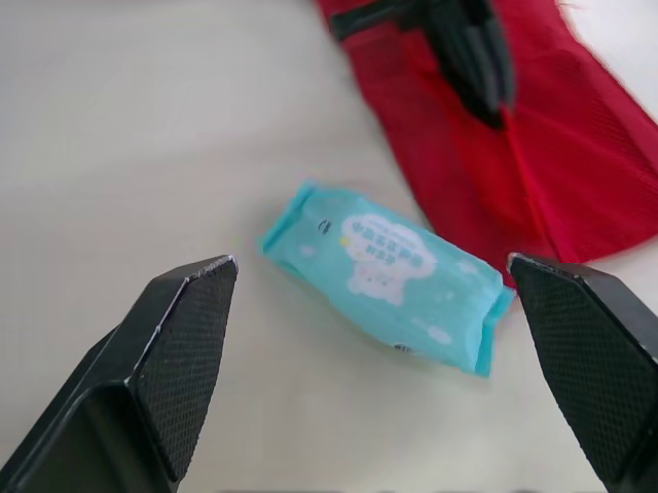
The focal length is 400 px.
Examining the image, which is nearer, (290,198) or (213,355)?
(213,355)

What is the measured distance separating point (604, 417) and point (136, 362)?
3.00 inches

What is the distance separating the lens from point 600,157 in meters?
0.224

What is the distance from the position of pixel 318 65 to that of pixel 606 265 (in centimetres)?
19.0

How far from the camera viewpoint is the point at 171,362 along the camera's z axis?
6.5 cm

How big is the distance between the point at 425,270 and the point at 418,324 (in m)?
0.022

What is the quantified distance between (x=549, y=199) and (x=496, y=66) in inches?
2.89

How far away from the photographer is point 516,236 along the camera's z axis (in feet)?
0.628

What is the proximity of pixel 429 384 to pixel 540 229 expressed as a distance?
0.308 ft

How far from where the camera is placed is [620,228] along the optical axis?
0.205 metres

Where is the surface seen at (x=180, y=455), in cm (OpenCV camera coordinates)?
(-2.5, 3.5, 6.7)

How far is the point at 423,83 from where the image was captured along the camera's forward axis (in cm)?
22.3

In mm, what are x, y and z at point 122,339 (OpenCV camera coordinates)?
(-32, 14, 61)

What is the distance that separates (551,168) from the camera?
0.215m

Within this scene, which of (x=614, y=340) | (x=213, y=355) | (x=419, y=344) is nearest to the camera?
(x=614, y=340)

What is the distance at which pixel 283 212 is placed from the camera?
18.9 centimetres

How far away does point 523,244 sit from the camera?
190mm

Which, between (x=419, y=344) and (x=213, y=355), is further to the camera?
(x=419, y=344)

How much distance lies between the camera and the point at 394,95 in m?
0.223

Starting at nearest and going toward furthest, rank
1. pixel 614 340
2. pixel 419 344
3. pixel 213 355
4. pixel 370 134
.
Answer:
pixel 614 340 → pixel 213 355 → pixel 419 344 → pixel 370 134

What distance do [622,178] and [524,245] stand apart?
0.279 ft

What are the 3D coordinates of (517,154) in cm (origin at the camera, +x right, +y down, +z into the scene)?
(10.0, -4.9, 21.0)

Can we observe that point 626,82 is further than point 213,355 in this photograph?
Yes
